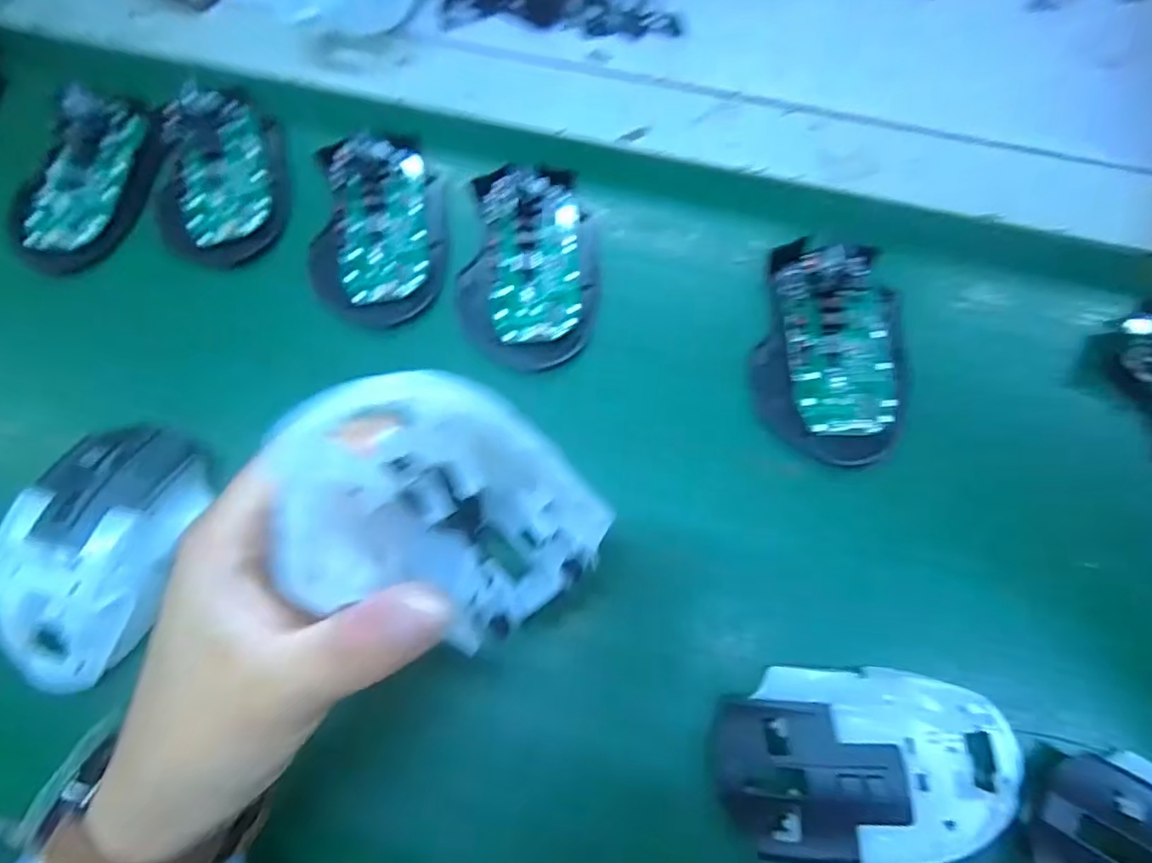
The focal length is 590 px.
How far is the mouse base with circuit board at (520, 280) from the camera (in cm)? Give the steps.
Opposite edges: (527, 166), (527, 371)
Real size ≈ 10.9 cm
Apparent size = 371 − 166 = 205 px
Distance from the camera = focal length × real size ÷ apparent size = 590 × 10.9 ÷ 205 = 31.4 cm
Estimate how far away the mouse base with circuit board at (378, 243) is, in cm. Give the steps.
Opposite edges: (378, 132), (378, 329)
Real size ≈ 10.7 cm
Apparent size = 329 − 132 = 197 px
Distance from the camera = focal length × real size ÷ apparent size = 590 × 10.7 ÷ 197 = 32.0 cm
